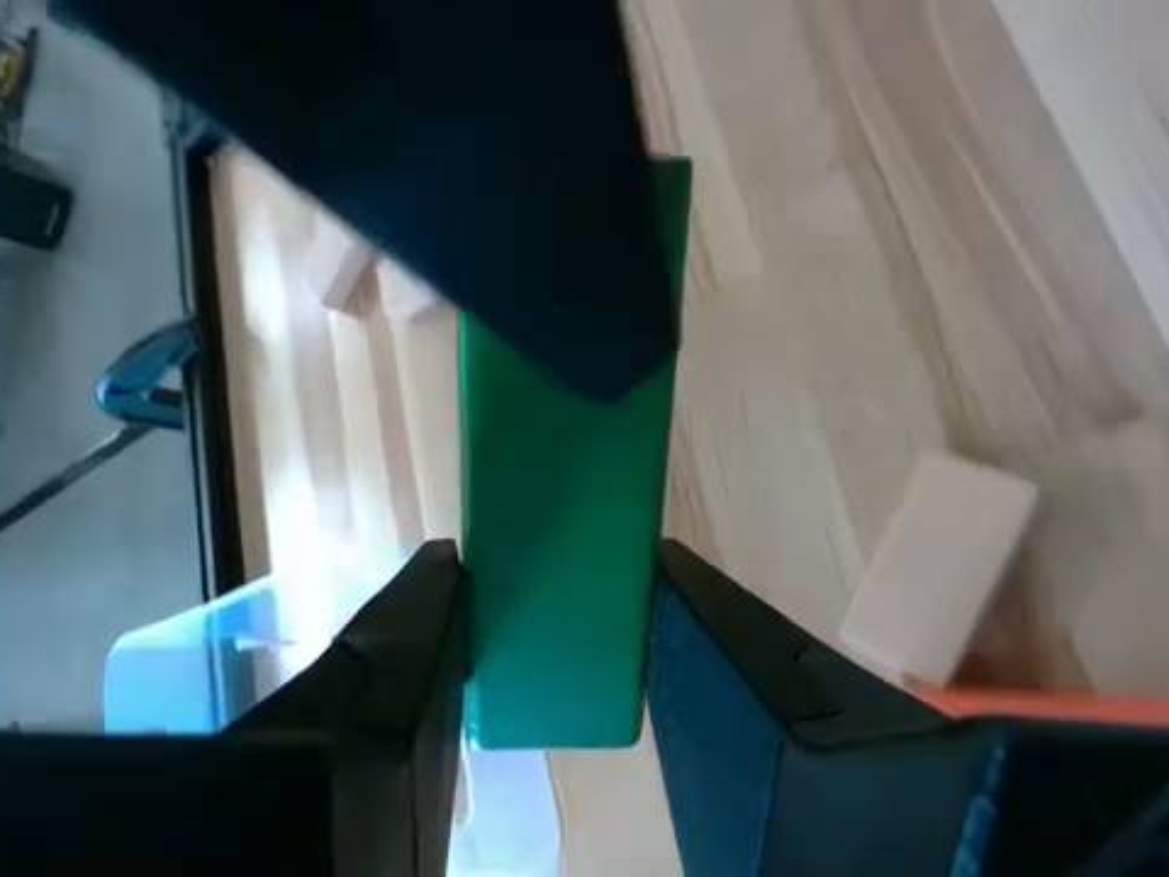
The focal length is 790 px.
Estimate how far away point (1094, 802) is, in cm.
3.7
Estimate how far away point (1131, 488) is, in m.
0.199
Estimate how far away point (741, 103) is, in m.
0.283
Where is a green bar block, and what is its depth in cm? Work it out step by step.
Location: (563, 451)
Endpoints: (463, 532), (658, 532)
Span in pixels = 658 - 463 = 195 px
Actual span ≈ 2.2 cm
Depth = focal length × actual span / span in pixels = 790 × 2.2 / 195 = 8.9 cm
